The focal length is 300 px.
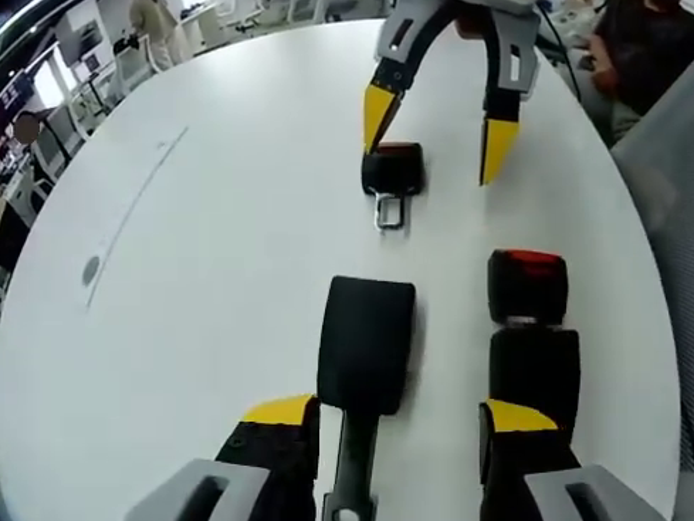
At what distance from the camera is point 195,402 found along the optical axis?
187 millimetres

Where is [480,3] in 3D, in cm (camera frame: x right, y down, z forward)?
(7.9, -17.0, 13.0)

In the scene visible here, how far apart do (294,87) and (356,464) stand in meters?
0.434

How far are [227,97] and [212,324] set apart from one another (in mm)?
369

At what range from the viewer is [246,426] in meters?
0.083

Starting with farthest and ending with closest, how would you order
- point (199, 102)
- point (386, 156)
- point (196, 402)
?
1. point (199, 102)
2. point (386, 156)
3. point (196, 402)

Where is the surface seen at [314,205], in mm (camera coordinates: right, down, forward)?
(-28, -46, 251)

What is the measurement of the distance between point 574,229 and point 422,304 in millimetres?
147

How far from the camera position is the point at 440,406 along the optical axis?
16.0 cm

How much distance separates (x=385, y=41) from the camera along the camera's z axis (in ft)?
0.543

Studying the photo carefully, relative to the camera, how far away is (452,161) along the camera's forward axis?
252 mm

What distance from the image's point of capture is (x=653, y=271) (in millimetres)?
160

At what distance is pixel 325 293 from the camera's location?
210 millimetres

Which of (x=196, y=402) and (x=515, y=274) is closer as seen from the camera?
(x=515, y=274)

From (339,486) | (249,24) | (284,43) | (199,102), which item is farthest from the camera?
(249,24)

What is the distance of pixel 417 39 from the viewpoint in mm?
161

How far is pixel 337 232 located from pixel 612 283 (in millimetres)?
226

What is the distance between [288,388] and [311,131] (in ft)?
0.831

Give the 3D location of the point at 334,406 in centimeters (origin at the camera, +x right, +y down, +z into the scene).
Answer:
(-0.9, 8.2, 15.7)

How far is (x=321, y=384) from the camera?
15.9 cm

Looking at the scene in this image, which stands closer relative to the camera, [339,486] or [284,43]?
[339,486]

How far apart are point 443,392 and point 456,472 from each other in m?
0.053

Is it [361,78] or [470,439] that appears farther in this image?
[361,78]
